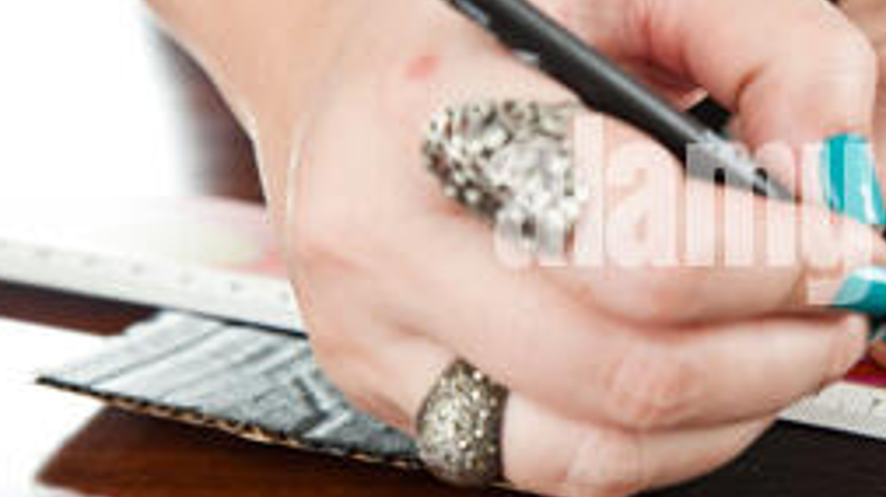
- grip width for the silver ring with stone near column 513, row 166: 0.024 metres
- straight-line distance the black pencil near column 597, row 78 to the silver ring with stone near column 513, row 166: 0.023 metres
